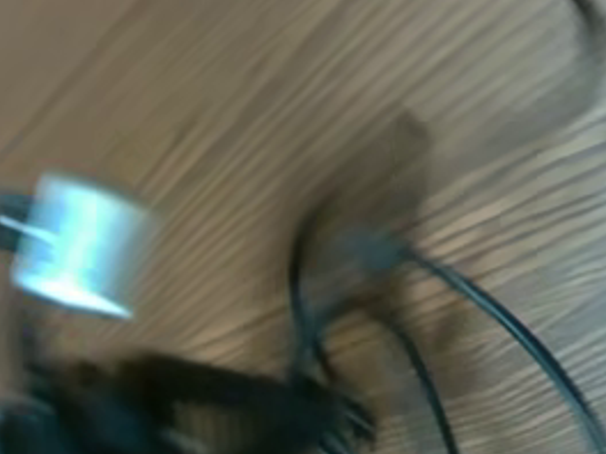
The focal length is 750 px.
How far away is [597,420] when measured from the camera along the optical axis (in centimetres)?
30.0

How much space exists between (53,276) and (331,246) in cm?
17.7

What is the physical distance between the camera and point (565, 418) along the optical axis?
0.31 metres

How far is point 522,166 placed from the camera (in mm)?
319

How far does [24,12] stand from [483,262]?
41.5 centimetres

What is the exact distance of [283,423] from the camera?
0.27 m

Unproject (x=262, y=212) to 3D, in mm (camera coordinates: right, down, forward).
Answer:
(-21, -8, 423)

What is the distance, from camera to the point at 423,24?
0.35 metres

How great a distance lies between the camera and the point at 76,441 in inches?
8.98

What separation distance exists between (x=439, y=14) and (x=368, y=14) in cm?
4.1

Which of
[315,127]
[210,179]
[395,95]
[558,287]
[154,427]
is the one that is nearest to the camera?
[154,427]

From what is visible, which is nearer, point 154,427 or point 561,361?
point 154,427

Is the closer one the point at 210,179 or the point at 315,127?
the point at 315,127

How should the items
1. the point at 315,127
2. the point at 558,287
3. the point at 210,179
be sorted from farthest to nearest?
the point at 210,179 → the point at 315,127 → the point at 558,287

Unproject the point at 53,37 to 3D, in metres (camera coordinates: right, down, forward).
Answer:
(-0.175, -0.135, 0.553)

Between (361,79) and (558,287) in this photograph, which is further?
(361,79)

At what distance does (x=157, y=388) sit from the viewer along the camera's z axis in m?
0.24

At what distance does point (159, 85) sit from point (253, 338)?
0.17m

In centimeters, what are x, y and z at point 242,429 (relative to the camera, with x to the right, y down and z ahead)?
(-2.0, 7.0, 26.0)

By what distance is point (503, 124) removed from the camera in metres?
0.33

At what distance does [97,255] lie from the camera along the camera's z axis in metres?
0.24

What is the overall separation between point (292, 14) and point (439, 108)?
0.11 meters

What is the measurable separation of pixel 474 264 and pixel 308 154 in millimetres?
113
